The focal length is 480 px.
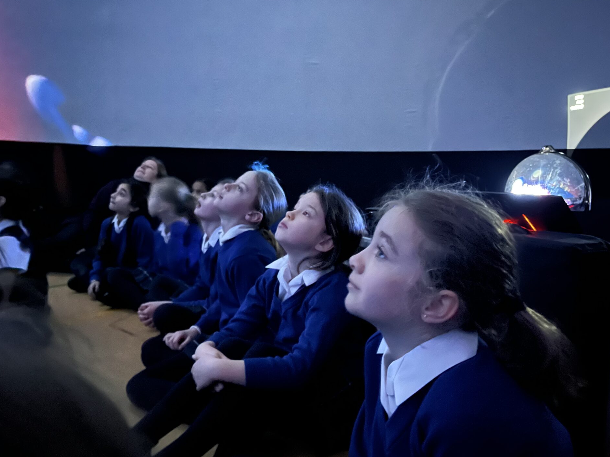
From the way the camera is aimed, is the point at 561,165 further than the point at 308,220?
Yes

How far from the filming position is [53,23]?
393 centimetres

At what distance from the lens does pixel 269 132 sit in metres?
3.77

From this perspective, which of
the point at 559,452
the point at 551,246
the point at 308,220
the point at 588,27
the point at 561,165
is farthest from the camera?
the point at 588,27

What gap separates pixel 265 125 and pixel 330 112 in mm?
525

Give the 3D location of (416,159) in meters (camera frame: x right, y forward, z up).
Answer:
(0.80, 3.45, 0.49)

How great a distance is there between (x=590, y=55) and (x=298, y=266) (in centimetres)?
266

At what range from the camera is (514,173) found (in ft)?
7.12

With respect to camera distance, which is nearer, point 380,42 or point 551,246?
point 551,246

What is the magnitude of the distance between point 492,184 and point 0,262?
9.36 ft

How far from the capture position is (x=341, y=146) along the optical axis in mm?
3611

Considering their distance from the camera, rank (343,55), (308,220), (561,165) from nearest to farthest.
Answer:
(308,220) → (561,165) → (343,55)

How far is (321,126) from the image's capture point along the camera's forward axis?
12.0 ft

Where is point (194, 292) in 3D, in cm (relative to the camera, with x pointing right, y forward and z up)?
(-51, 221, -29)

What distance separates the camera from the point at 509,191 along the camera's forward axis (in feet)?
7.16

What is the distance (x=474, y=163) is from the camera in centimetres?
332

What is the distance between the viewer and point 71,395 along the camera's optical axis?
28cm

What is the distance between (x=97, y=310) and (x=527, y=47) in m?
3.12

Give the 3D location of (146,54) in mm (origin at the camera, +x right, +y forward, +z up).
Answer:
(-1306, 3941, 1431)

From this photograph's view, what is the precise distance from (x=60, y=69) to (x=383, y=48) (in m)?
2.65

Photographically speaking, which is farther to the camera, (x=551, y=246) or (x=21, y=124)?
(x=21, y=124)

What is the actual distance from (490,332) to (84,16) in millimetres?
4281

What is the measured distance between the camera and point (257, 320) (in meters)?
1.45
